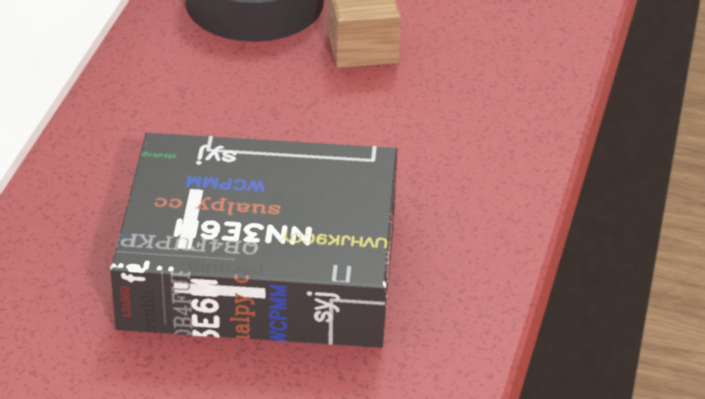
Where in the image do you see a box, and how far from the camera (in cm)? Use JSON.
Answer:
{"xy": [257, 240], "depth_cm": 61.0}

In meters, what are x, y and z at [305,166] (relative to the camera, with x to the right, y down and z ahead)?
(-0.016, -0.011, 0.640)

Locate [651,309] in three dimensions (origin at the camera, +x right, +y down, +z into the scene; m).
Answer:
(0.319, 0.118, 1.978)

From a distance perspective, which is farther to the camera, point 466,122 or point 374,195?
point 466,122

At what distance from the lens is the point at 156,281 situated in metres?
0.60

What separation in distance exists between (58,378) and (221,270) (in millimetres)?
64

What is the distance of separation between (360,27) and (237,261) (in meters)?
0.15

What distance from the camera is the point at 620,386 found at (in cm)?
153.2

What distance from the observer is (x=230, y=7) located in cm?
73.5

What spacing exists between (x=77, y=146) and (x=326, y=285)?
0.465 feet

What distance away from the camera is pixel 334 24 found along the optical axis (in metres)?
0.72

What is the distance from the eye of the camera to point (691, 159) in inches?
85.56

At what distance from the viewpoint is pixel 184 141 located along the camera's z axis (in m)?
0.65

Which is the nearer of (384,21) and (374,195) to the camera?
(374,195)

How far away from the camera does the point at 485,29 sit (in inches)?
29.68

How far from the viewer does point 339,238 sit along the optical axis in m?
0.61
